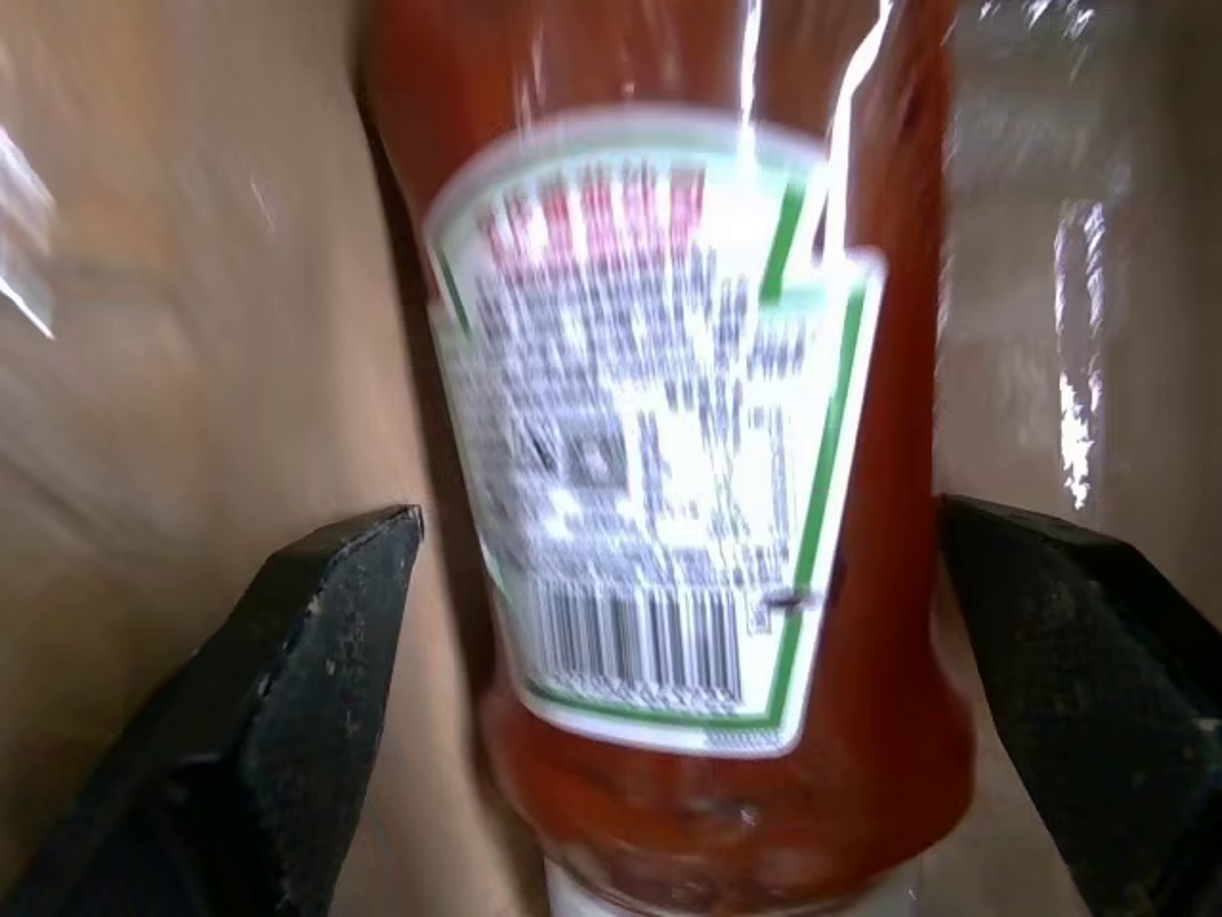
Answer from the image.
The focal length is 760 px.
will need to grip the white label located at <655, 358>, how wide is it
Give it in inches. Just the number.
1.7

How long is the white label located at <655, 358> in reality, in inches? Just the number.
2.6

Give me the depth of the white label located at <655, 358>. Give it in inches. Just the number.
2.8

